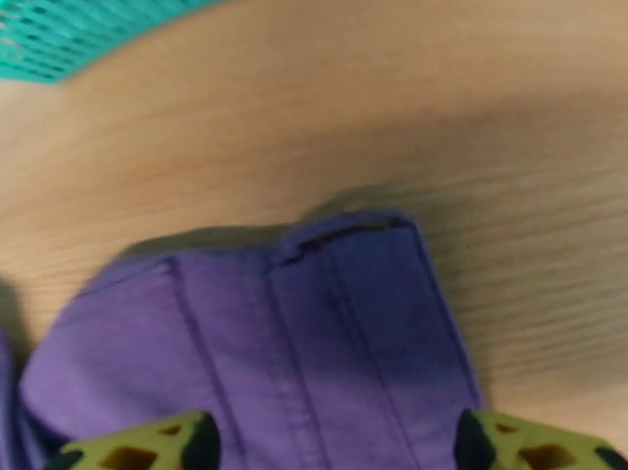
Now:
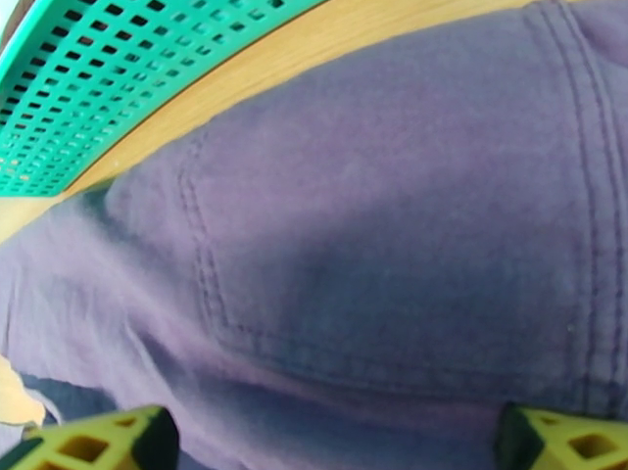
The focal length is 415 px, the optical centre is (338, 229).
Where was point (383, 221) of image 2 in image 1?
[520, 125]
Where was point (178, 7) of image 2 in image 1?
out of view
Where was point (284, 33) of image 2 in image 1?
out of view
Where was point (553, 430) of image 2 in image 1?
on the gripper
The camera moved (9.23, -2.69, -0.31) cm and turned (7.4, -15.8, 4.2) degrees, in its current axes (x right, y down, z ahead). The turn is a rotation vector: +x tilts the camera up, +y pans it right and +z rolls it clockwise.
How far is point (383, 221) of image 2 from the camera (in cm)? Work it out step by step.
In image 1: (520, 125)
Lens distortion: too large to triangulate
Estimated depth ≈ 12.9 cm
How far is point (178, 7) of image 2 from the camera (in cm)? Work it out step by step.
In image 1: out of view, so can't triangulate
Estimated depth ≈ 13.5 cm
